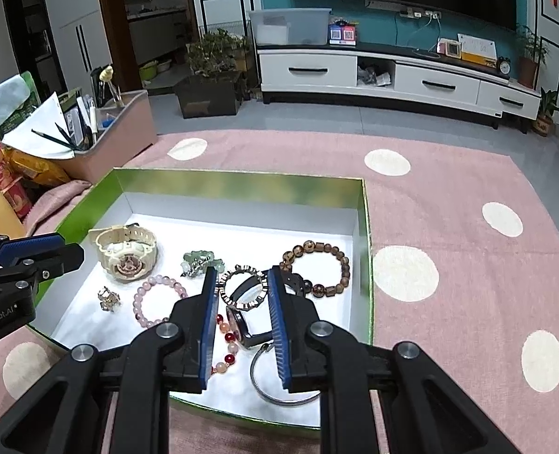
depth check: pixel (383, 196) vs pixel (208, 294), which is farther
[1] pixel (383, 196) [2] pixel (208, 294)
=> [1] pixel (383, 196)
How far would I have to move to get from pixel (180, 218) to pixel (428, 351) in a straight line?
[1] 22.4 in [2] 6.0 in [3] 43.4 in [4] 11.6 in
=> [4] 11.6 in
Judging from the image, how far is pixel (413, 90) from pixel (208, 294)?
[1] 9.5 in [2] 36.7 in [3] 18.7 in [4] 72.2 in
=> [4] 72.2 in
